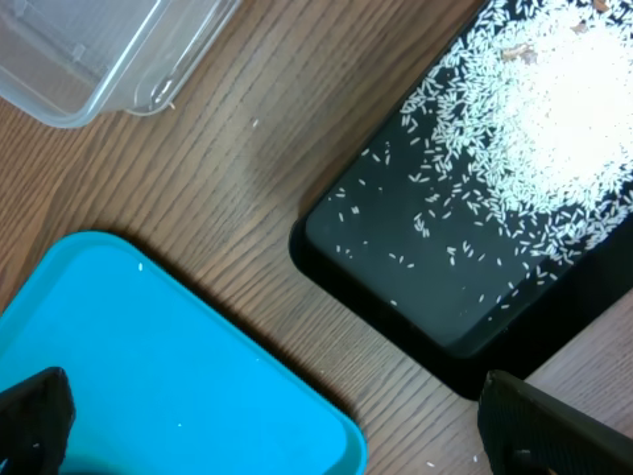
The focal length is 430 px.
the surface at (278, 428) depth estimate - 35.5 cm.
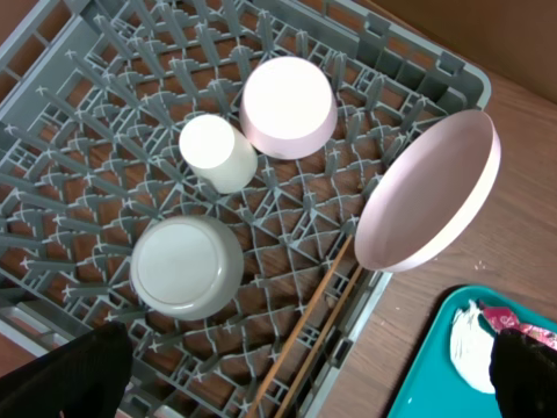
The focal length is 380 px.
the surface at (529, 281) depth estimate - 45.1 cm.
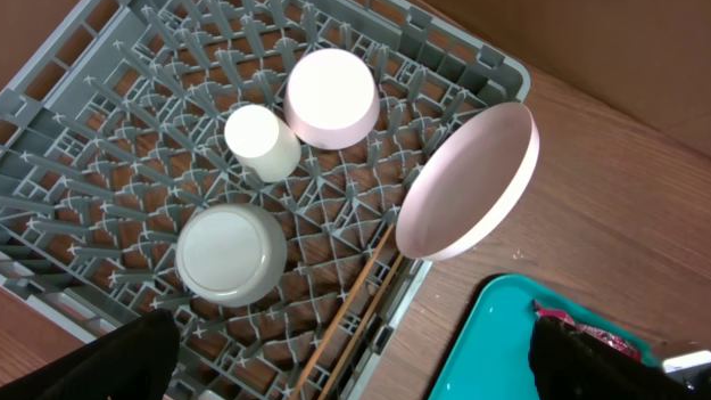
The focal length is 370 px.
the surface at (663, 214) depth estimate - 49.8 cm.
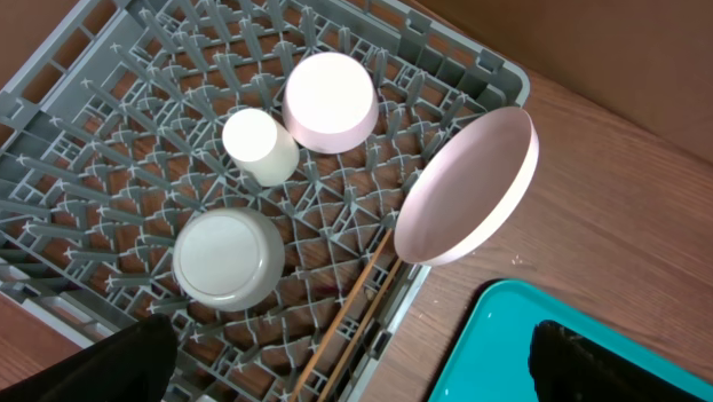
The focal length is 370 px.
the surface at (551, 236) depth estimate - 49.1 cm.
